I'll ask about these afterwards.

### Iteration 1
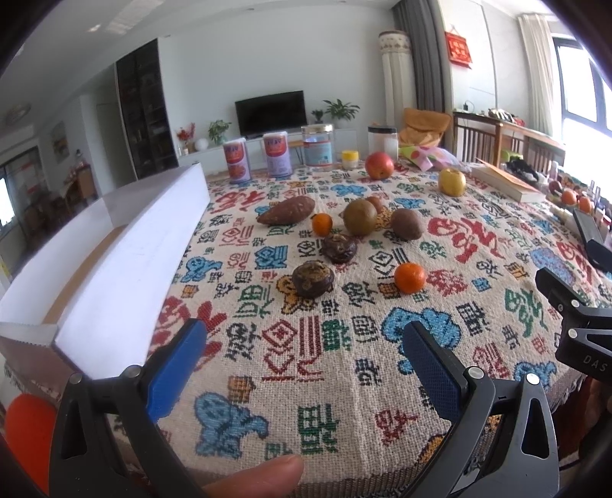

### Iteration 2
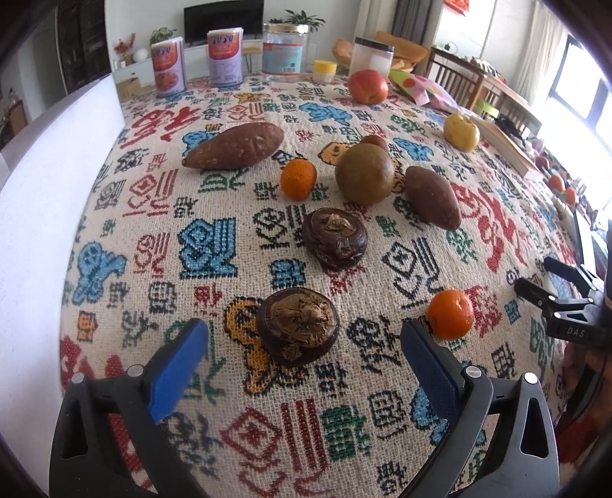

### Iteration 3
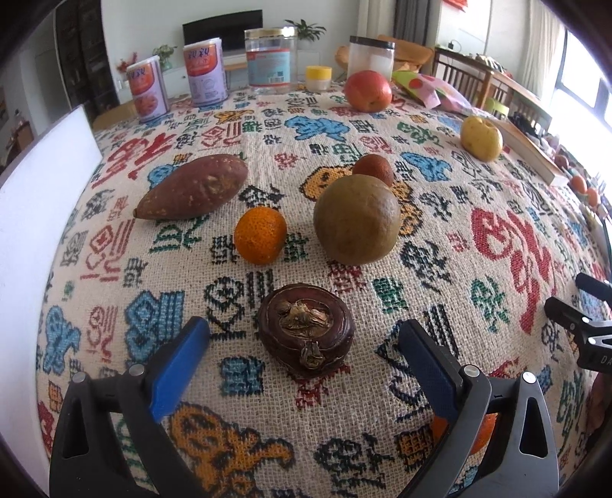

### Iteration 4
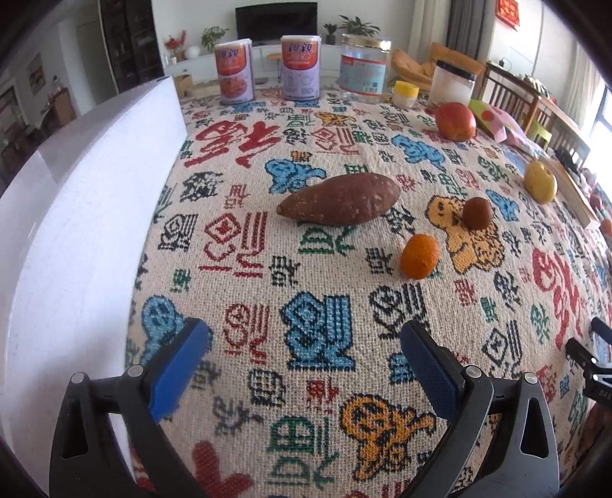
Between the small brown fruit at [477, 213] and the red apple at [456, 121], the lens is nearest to the small brown fruit.
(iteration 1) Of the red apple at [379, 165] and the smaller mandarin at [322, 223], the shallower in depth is the smaller mandarin.
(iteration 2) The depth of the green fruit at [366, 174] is 16.1 centimetres.
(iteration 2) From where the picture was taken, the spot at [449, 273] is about 16.2 centimetres away.
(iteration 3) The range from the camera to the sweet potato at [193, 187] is 13.4 centimetres.
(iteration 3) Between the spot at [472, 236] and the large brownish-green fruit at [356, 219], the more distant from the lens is the spot at [472, 236].
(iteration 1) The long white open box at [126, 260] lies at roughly 18.5 centimetres from the camera.
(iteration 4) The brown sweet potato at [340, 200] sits 16.0 centimetres from the camera.
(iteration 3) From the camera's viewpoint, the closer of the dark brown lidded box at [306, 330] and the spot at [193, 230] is the dark brown lidded box at [306, 330].
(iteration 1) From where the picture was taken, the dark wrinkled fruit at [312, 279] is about 22.7 centimetres away.
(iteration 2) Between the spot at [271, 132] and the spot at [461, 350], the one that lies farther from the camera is the spot at [271, 132].
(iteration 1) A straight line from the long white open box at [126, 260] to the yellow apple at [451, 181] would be 54.0 centimetres long.
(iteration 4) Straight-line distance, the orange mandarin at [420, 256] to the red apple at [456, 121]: 27.0 centimetres.
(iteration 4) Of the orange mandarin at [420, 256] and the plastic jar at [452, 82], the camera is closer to the orange mandarin.
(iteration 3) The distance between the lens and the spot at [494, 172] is 21.9 centimetres.
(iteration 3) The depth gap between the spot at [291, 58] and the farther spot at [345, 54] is 109.9 centimetres.
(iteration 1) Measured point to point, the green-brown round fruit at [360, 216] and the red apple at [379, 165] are 25.7 centimetres apart.
